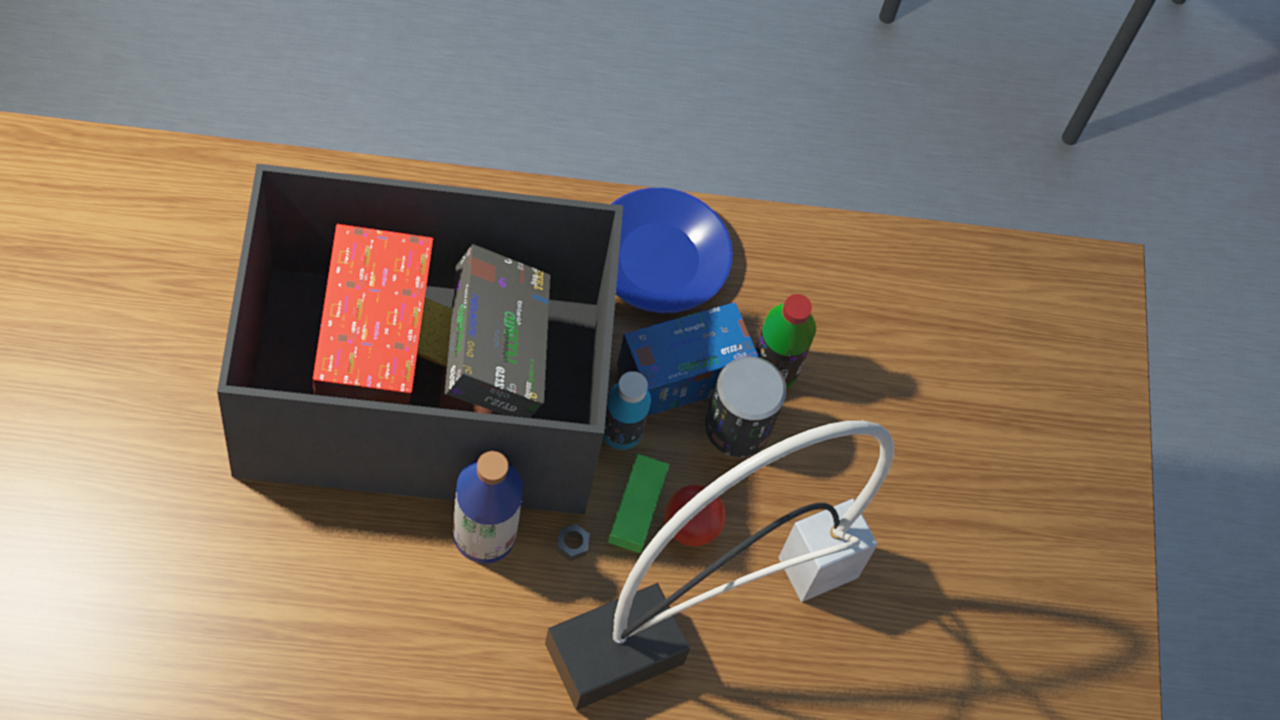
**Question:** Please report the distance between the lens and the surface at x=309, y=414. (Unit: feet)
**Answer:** 6.9 feet or so.

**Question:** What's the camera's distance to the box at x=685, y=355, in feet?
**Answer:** Somewhere near 7.6 feet.

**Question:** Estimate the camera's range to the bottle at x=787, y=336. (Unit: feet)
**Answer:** 7.5 feet from the camera.

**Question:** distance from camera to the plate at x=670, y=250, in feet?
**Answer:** Close to 8.0 feet.

